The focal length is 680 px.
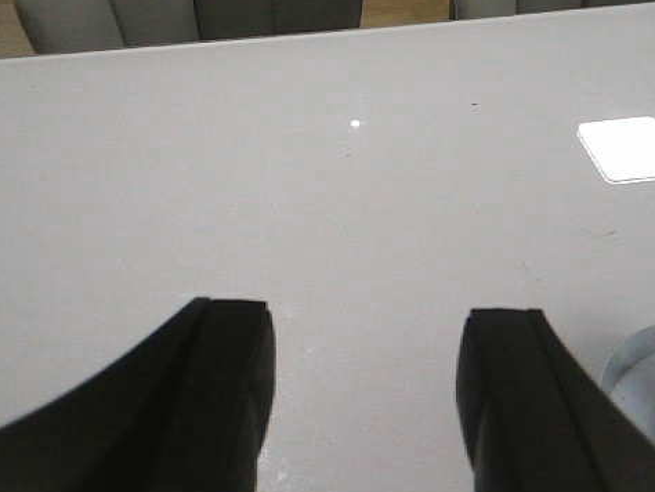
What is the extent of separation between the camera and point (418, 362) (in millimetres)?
510

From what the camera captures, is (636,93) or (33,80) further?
(33,80)

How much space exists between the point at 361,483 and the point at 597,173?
379 mm

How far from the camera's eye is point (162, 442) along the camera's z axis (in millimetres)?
86

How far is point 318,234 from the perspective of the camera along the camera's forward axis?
60.5 centimetres

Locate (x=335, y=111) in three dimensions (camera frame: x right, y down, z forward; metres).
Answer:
(0.008, -0.146, 0.728)

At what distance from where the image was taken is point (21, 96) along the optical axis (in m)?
0.765

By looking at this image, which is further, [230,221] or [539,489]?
[230,221]

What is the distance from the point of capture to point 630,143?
2.202 ft

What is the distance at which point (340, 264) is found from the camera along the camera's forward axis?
1.903 ft

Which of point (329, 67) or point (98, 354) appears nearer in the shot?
point (98, 354)

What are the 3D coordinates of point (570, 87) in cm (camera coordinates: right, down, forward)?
(27.3, -17.8, 74.0)

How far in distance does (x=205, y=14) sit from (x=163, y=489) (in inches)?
42.54

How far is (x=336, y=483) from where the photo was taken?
0.454 m

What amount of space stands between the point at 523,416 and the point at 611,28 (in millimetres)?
862

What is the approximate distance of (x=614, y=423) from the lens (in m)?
0.084

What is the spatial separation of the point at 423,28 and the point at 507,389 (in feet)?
2.647

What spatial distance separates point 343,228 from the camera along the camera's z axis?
0.609 metres

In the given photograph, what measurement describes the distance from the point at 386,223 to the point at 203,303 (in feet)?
1.643

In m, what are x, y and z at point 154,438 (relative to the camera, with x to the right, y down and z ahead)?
(-0.021, 0.023, 0.086)

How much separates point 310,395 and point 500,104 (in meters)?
0.401

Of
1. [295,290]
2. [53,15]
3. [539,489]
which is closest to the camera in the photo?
[539,489]

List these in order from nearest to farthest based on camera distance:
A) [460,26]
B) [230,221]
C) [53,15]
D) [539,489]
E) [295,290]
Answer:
[539,489] < [295,290] < [230,221] < [460,26] < [53,15]
